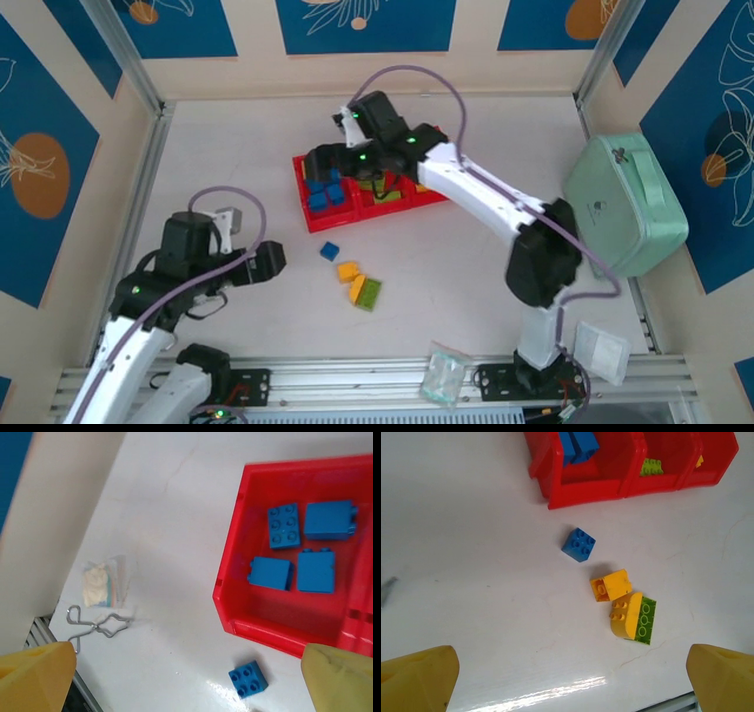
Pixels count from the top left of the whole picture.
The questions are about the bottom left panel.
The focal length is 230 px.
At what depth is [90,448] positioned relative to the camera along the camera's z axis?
20.61 inches

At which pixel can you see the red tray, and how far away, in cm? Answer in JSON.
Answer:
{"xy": [230, 566], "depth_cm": 23.3}

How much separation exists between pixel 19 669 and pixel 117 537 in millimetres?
411

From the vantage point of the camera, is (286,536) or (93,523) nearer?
(286,536)

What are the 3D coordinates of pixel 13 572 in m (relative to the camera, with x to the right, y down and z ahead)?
(-0.395, 0.001, 0.520)

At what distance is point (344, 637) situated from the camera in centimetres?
16.7

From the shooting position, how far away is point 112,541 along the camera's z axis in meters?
0.466

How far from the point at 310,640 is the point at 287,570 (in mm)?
70

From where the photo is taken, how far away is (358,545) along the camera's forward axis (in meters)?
0.230

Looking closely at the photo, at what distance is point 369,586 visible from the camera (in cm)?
16.3

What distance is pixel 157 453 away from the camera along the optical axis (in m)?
0.429

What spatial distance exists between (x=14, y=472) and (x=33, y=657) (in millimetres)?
517

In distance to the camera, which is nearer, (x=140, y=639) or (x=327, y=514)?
(x=327, y=514)

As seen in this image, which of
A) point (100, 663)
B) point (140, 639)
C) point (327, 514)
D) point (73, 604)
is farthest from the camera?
point (73, 604)

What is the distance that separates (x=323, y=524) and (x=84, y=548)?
0.471m

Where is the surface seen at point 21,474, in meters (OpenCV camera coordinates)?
(-0.328, -0.195, 0.454)

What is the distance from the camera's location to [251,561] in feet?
0.865

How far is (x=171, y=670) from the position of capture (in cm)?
34.2
